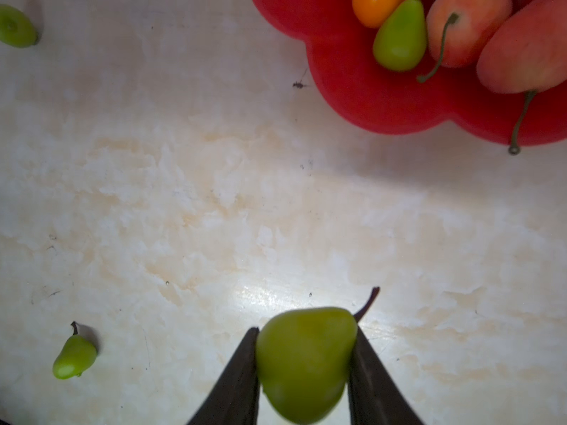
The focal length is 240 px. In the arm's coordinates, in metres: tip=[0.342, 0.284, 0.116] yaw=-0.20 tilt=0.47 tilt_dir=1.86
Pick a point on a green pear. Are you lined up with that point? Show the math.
Green pear: pixel (306, 364)
Where the gripper would land: (301, 338)
Offset right in the picture ≈ 0.006 m
Offset up in the picture ≈ 0.005 m, ignoring height (the point only appears below the landing spot because of the viewpoint)
Picture right, in the arm's axes = (cos(yaw), sin(yaw)) = (cos(-0.20), sin(-0.20)) = (0.980, -0.199)
Picture up, in the arm's axes = (-sin(yaw), cos(yaw)) = (0.199, 0.980)
Move = offset right * picture right + offset up * picture up = 0.006 * (0.980, -0.199) + 0.005 * (0.199, 0.980) = (0.007, 0.004) m
Target = tip + move = (0.342, 0.284) + (0.007, 0.004) = (0.349, 0.288) m
Distance to move = sqrt(0.007^2 + 0.004^2) = 0.008 m
Lined up (within 0.02 m)? 0.008 < 0.02, so yes
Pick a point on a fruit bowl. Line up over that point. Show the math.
Fruit bowl: pixel (396, 107)
Where the gripper would land: (301, 338)
Offset right in the picture ≈ 0.042 m
Offset up in the picture ≈ 0.098 m
Picture right, in the arm's axes = (cos(yaw), sin(yaw)) = (cos(-0.20), sin(-0.20)) = (0.980, -0.199)
Picture up, in the arm's axes = (-sin(yaw), cos(yaw)) = (0.199, 0.980)
Move = offset right * picture right + offset up * picture up = 0.042 * (0.980, -0.199) + 0.098 * (0.199, 0.980) = (0.061, 0.088) m
Target = tip + move = (0.342, 0.284) + (0.061, 0.088) = (0.403, 0.372) m
Distance to move = sqrt(0.061^2 + 0.088^2) = 0.107 m
Lined up already (within 0.02 m)? 0.107 >= 0.02, so no
